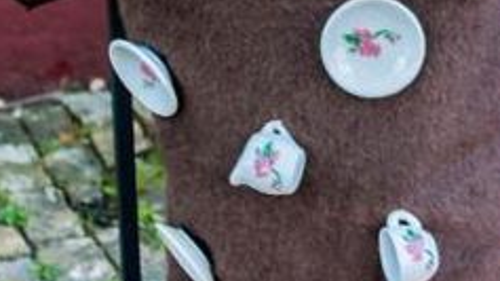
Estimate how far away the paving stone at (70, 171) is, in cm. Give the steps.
Edges: (60, 147), (95, 200)
Actual size ≈ 16.9 cm
Size in the image = sqrt((95 - 60)^2 + (200 - 147)^2) = 64 px
Focal length ≈ 1520 px
Depth = focal length * actual size / size in the image = 1520 * 16.9 / 64 = 401.4 cm
